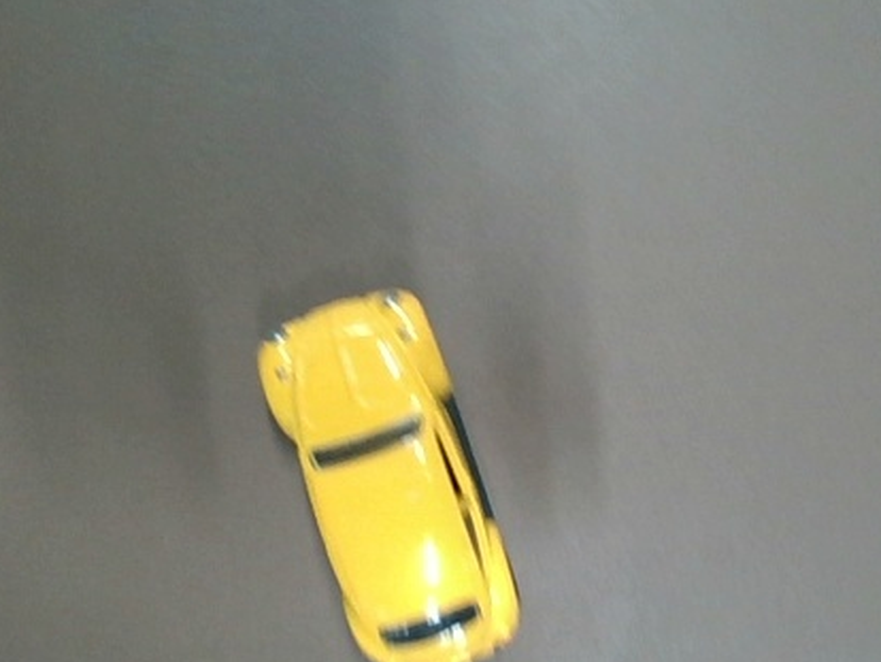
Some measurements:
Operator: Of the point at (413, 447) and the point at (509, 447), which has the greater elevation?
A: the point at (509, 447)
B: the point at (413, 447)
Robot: B
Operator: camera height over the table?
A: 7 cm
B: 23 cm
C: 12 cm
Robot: B
